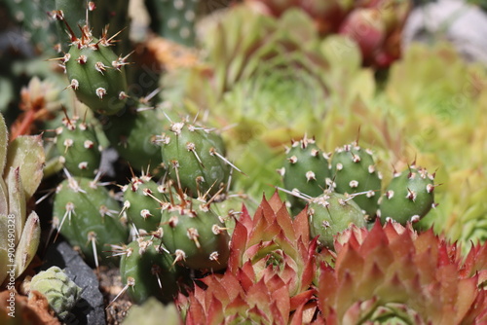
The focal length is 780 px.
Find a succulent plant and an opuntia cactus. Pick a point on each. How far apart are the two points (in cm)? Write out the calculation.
Succulent plant: pixel (274, 246), depth ≈ 21.9 cm
Opuntia cactus: pixel (89, 218), depth ≈ 24.2 cm
Offset in the image plane ≈ 5.7 cm
Depth offset = 24.2 − 21.9 = 2.3 cm
Distance = √(offset in the image plane² + depth offset²) = √(5.7² + 2.3²) = 6.1 cm
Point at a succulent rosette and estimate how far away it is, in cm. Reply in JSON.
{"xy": [265, 85], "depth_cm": 33.7}
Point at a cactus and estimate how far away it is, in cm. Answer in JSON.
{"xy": [95, 71], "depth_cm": 22.5}
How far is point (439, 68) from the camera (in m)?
0.34
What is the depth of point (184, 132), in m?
0.23
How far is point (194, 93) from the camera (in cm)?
32.2
